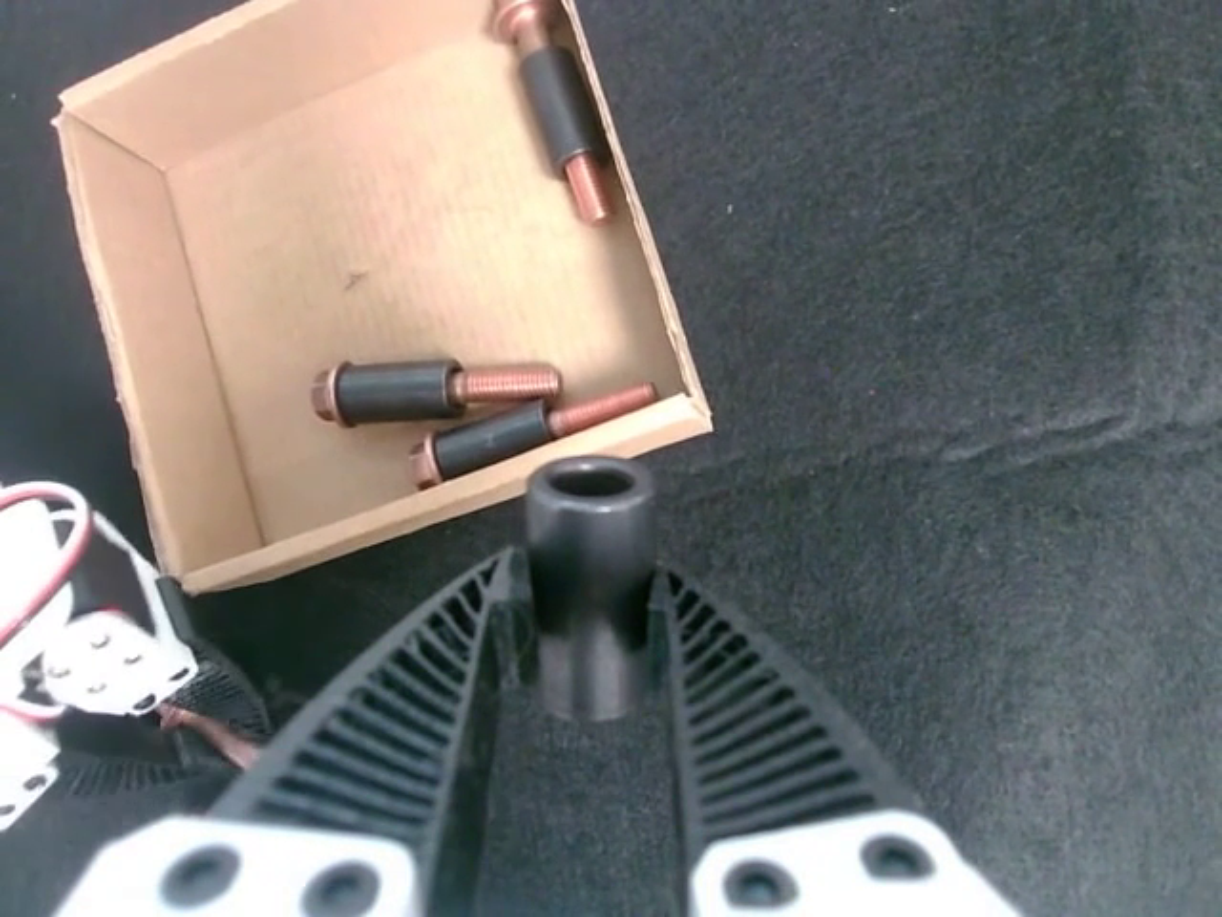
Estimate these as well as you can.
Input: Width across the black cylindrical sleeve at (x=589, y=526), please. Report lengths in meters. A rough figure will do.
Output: 0.02
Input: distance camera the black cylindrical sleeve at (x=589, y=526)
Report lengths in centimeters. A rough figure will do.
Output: 12
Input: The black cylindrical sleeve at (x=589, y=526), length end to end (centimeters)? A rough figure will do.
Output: 4
